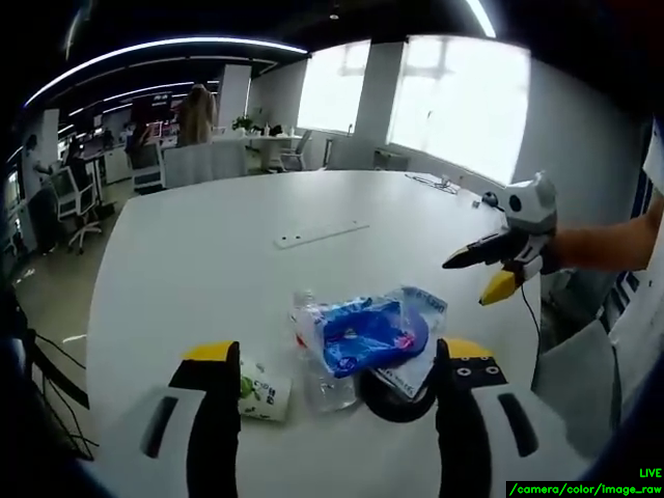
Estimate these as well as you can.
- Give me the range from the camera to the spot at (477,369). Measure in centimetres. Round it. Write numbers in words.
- seven centimetres
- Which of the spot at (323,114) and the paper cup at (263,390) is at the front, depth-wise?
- the paper cup at (263,390)
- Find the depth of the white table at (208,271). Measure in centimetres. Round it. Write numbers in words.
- thirty-six centimetres
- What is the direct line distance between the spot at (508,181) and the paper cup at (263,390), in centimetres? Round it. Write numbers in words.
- two hundred sixty-one centimetres
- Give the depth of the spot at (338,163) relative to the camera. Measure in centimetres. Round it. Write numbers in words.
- two hundred thirty centimetres
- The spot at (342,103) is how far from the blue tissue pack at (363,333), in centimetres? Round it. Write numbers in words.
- three hundred eighty-nine centimetres
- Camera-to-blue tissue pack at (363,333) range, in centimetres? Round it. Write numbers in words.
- twenty-three centimetres
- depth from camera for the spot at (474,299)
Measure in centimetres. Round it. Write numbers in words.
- forty-one centimetres
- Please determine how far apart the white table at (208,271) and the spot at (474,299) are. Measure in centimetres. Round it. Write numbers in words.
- fifty-six centimetres
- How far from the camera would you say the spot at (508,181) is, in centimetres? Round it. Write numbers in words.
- one hundred seventy-three centimetres
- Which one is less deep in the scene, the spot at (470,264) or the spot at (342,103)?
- the spot at (470,264)
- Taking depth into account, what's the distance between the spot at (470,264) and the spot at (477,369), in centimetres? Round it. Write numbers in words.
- twenty-eight centimetres
